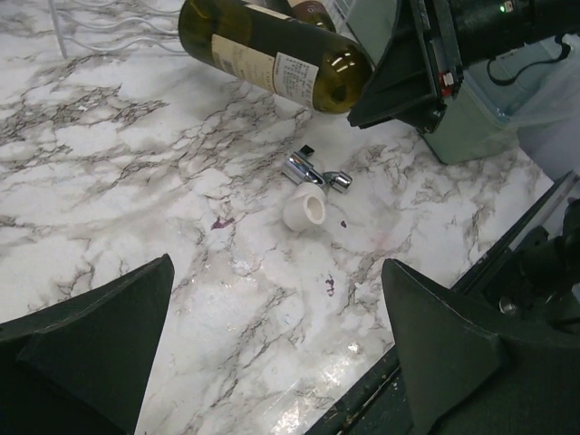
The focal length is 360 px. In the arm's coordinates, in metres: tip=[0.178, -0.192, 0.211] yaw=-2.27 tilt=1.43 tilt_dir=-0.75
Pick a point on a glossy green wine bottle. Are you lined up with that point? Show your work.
Glossy green wine bottle: at (306, 63)
Spot straight below the gripper: (210, 356)
Offset right in the picture ≈ 0.042 m
Offset up in the picture ≈ 0.235 m
Picture right, in the arm's axes = (cos(yaw), sin(yaw)) = (cos(-2.27), sin(-2.27)) = (-0.644, -0.765)
Picture up, in the arm's axes = (-sin(yaw), cos(yaw)) = (0.765, -0.644)
Move = offset right × picture right + offset up × picture up = 0.042 × (-0.644, -0.765) + 0.235 × (0.765, -0.644) = (0.153, -0.183) m
New position = tip + move = (0.178, -0.192) + (0.153, -0.183) = (0.331, -0.375) m
Distance to move = √(0.153² + (-0.183)²) = 0.239 m
Lined up (within 0.02 m)? 0.239 ≥ 0.02, so no
